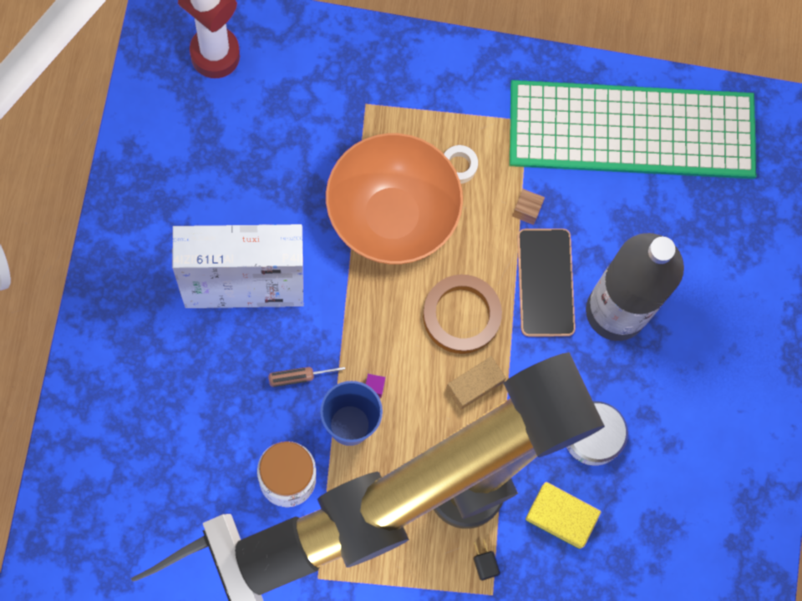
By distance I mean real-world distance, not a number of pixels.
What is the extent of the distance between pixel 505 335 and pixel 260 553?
0.572 m

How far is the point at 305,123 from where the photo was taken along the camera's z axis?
7.510 feet

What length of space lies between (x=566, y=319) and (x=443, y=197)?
0.245m

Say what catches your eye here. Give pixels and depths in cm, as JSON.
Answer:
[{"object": "cup", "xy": [351, 412], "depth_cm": 217.9}, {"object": "keyboard", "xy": [632, 129], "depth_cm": 229.3}]

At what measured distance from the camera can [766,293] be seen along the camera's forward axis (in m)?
2.260

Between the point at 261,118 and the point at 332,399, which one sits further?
the point at 261,118

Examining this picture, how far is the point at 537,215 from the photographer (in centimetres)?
223.5

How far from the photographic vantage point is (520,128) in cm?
228.4

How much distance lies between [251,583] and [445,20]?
167.4 centimetres

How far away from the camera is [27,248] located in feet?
9.961

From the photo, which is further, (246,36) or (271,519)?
(246,36)

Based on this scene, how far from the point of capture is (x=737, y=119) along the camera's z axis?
230.9 centimetres

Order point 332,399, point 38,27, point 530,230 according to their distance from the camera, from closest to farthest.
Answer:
1. point 38,27
2. point 332,399
3. point 530,230

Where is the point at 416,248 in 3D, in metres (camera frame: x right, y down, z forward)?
(0.022, -0.073, 2.228)

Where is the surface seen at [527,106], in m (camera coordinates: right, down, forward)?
(0.183, -0.281, 2.293)

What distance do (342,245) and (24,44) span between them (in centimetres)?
58.2

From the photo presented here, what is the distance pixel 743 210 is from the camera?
7.514 ft

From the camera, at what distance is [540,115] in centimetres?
229.1
